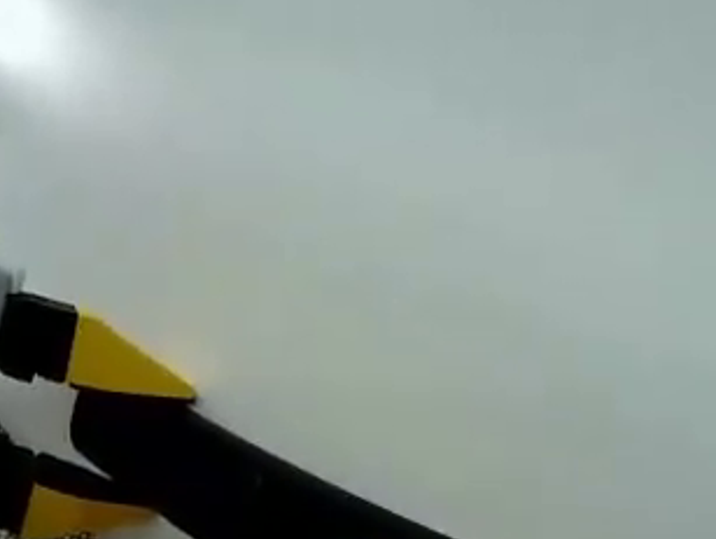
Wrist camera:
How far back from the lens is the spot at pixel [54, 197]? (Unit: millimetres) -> 220 mm from the camera.
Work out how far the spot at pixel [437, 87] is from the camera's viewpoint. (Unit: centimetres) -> It's roughly 17.0 cm from the lens.
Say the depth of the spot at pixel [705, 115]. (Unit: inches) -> Around 5.4 in.
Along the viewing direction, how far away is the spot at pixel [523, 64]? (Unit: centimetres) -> Looks like 16.3 cm.
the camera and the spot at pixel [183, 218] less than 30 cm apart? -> Yes
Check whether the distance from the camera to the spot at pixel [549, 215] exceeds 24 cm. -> No
